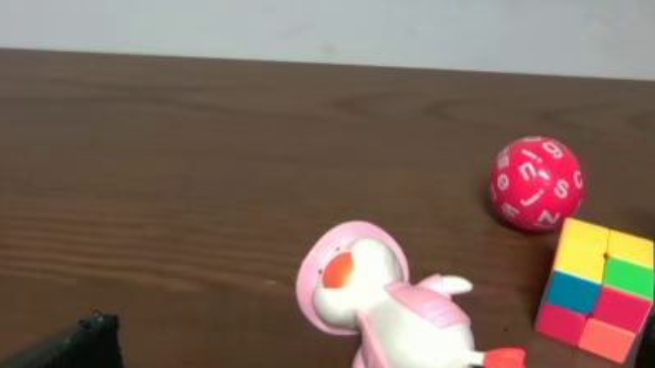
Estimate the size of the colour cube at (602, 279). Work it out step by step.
True span ≈ 6.5 cm
Endpoints: (583, 348), (616, 233)
Apparent span = √((616 - 583)² + (348 - 233)²) = 120 px
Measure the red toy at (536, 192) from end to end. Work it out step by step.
True span ≈ 6.2 cm
Endpoints: (536, 136), (536, 229)
Apparent span = 229 - 136 = 93 px
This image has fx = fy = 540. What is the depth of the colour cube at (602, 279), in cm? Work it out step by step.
Depth = focal length × true span / apparent span = 540 × 6.5 / 120 = 29.2 cm
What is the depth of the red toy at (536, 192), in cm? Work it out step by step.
Depth = focal length × true span / apparent span = 540 × 6.2 / 93 = 36.0 cm
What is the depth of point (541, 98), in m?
0.560
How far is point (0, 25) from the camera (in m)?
0.590
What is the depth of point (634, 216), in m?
0.401
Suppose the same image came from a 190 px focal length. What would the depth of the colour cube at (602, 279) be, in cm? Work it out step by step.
Depth = focal length × true span / apparent span = 190 × 6.5 / 120 = 10.3 cm
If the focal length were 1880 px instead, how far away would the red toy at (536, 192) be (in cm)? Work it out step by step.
Depth = focal length × true span / apparent span = 1880 × 6.2 / 93 = 125.3 cm
